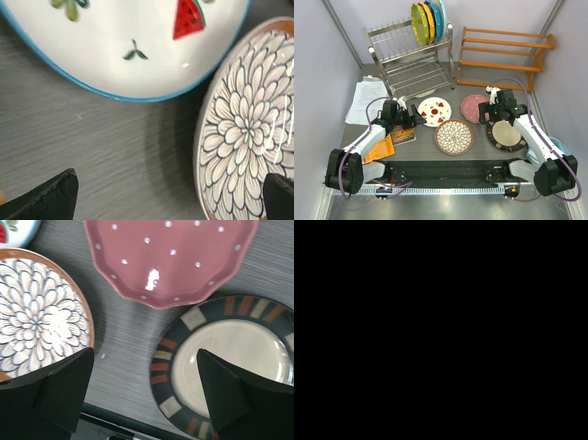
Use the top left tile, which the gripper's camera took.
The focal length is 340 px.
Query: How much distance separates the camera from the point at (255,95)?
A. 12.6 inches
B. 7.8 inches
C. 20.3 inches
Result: A
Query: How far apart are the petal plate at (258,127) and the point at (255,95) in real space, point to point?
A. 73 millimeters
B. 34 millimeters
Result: B
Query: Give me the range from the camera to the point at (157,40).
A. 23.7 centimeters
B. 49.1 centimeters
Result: A
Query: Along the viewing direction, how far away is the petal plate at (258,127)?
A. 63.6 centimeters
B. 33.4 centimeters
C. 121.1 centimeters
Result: B
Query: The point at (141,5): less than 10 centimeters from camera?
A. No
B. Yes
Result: A
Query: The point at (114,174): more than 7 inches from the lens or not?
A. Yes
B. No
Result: A
